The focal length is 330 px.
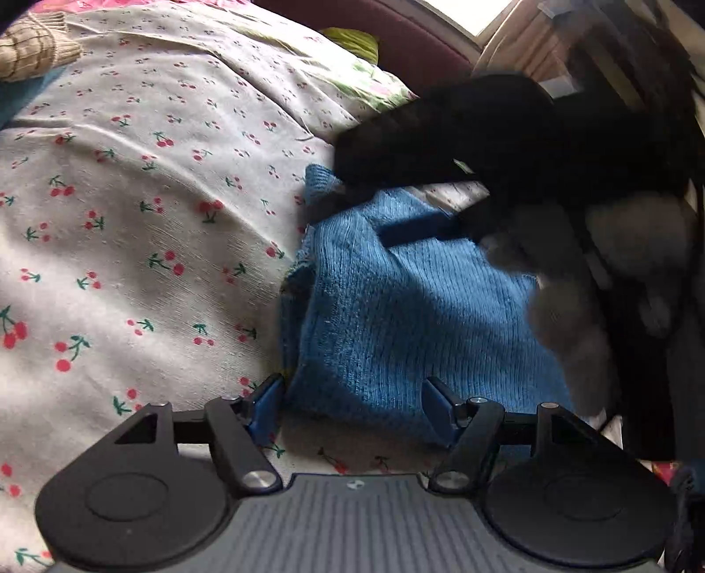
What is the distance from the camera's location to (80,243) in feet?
0.36

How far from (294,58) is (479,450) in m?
0.57

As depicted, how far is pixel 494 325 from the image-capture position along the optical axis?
0.22 metres

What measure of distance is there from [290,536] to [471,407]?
0.07 m

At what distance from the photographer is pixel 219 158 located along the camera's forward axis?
185mm

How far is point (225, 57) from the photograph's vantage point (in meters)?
0.26

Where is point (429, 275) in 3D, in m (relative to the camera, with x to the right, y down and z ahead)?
(0.049, -0.021, 0.216)

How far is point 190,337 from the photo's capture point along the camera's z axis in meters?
0.13

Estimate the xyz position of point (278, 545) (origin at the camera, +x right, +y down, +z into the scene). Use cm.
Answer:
(-1.3, 3.9, 4.3)

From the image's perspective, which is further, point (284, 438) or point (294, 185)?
point (294, 185)

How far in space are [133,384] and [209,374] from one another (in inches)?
1.43

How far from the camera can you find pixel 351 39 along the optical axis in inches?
52.32

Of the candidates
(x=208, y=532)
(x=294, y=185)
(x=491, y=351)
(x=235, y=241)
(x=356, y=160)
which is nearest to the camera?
(x=208, y=532)

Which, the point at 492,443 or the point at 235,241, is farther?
the point at 235,241

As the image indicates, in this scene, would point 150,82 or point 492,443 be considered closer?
point 492,443

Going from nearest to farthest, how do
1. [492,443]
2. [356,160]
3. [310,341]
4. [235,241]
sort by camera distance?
1. [492,443]
2. [356,160]
3. [310,341]
4. [235,241]

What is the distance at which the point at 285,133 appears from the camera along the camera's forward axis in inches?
10.79

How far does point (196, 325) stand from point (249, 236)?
0.06 meters

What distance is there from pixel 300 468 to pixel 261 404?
4.9 cm

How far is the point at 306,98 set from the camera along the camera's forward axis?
34.0cm

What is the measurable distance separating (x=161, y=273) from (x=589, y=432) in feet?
0.59

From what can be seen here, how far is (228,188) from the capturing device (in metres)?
0.18

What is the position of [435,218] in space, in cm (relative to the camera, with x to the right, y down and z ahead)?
(4.6, -5.0, 18.1)
